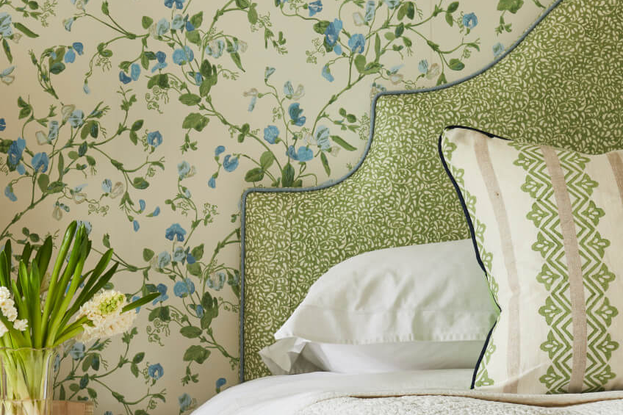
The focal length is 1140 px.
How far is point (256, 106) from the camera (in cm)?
239.4
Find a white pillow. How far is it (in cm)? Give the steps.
Pixel: (390, 314)
Endpoints: (260, 352), (487, 288)
Size in pixels = sqrt((487 - 260)^2 + (352 - 288)^2) = 236 px
Real size ≈ 42.0 cm
Depth = focal length * real size / size in pixels = 1140 * 42.0 / 236 = 202.9 cm
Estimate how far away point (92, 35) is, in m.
2.344
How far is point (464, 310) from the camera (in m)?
2.011
